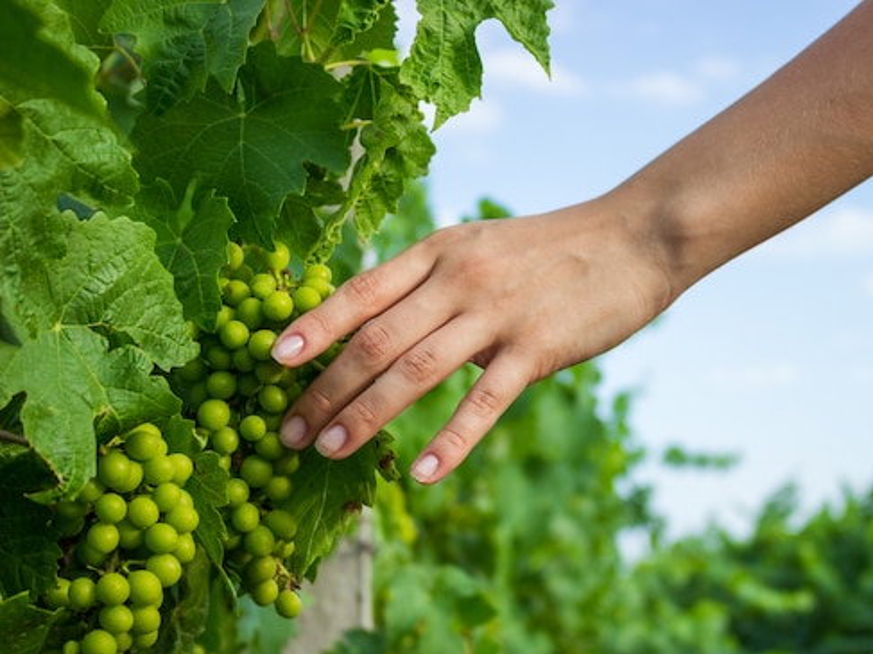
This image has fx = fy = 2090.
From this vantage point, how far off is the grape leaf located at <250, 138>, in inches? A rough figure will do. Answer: 38 in.
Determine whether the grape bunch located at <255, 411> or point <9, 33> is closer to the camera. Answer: Point <9, 33>.
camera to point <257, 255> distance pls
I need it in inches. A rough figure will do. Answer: 38 in.
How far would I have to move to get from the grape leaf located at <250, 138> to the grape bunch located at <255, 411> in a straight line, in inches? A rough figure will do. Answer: 5 in.
